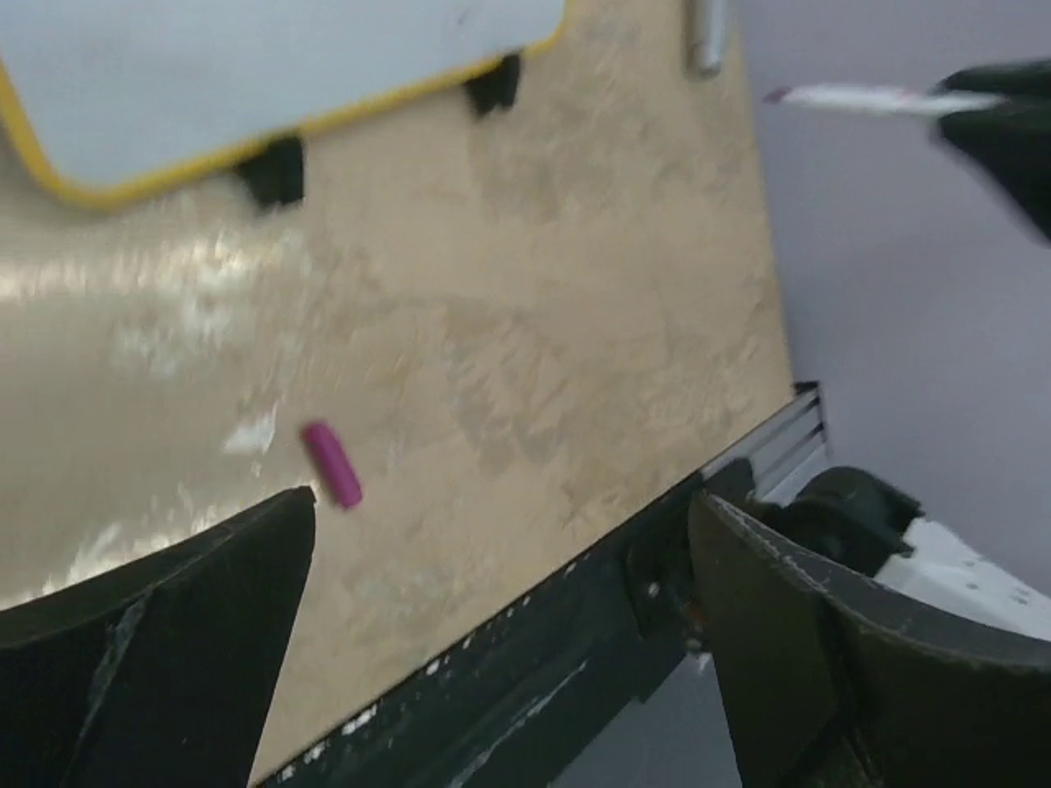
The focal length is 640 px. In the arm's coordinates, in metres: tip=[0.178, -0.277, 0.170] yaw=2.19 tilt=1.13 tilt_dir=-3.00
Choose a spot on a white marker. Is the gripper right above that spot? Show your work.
White marker: at (862, 99)
Going straight down, the gripper lands at: (234, 483)
Gap right in the image ≈ 0.134 m
Gap up in the image ≈ 0.139 m
Image right, in the arm's axes = (cos(yaw), sin(yaw)) = (cos(2.19), sin(2.19)) = (-0.580, 0.814)
Image up, in the arm's axes = (-sin(yaw), cos(yaw)) = (-0.814, -0.580)
Move = gap right × image right + gap up × image up = 0.134 × (-0.580, 0.814) + 0.139 × (-0.814, -0.580) = (-0.191, 0.028) m
Target = tip + move = (0.178, -0.277) + (-0.191, 0.028) = (-0.013, -0.249) m
Length of the move = √((-0.191)² + 0.028²) = 0.193 m
Lined up (within 0.02 m)? 0.193 ≥ 0.02, so no
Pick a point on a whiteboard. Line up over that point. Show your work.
Whiteboard: at (128, 91)
Going straight down, the gripper lands at: (234, 483)
Gap right in the image ≈ -0.056 m
Gap up in the image ≈ 0.128 m
Image right, in the arm's axes = (cos(yaw), sin(yaw)) = (cos(2.19), sin(2.19)) = (-0.580, 0.814)
Image up, in the arm's axes = (-sin(yaw), cos(yaw)) = (-0.814, -0.580)
Move = gap right × image right + gap up × image up = -0.056 × (-0.580, 0.814) + 0.128 × (-0.814, -0.580) = (-0.072, -0.120) m
Target = tip + move = (0.178, -0.277) + (-0.072, -0.120) = (0.106, -0.397) m
Length of the move = √((-0.072)² + (-0.120)²) = 0.140 m
Lined up to begin with (within 0.02 m)? 0.140 ≥ 0.02, so no
